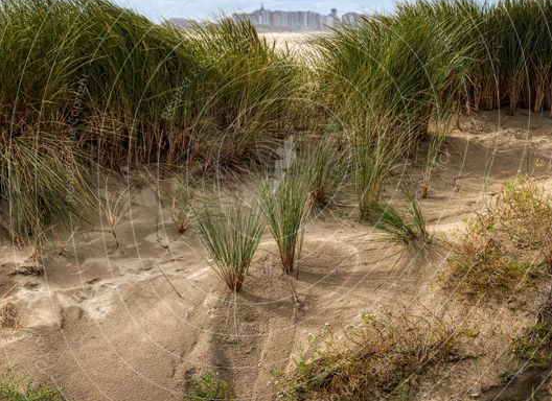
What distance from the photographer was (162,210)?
5.55 metres

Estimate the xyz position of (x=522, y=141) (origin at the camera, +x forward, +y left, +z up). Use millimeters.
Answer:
(7512, -2207, 530)

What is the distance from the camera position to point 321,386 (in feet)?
13.5

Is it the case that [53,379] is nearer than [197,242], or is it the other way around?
[53,379]

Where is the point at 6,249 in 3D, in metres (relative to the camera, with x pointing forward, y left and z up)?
(5.11, 1.63, -0.29)

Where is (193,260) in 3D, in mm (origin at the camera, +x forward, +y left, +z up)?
(5070, 494, -362)

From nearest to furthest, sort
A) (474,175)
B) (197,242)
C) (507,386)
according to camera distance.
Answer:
(507,386)
(197,242)
(474,175)

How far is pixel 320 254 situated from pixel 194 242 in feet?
2.67

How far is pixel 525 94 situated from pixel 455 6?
111 cm

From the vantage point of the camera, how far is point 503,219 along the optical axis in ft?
15.9

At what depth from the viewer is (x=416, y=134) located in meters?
6.76

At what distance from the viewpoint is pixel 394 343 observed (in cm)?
419

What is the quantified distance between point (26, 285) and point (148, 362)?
1011 mm

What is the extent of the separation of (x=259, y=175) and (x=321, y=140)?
0.51 meters

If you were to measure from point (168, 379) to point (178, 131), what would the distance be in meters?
2.26

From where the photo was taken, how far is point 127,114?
229 inches

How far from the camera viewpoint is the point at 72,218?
5274 mm

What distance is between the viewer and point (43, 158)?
5347 mm

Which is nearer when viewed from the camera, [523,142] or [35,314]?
[35,314]

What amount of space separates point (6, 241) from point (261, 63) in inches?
101

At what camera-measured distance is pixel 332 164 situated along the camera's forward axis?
583cm

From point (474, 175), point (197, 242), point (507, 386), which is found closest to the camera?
point (507, 386)

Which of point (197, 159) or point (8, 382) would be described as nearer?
point (8, 382)
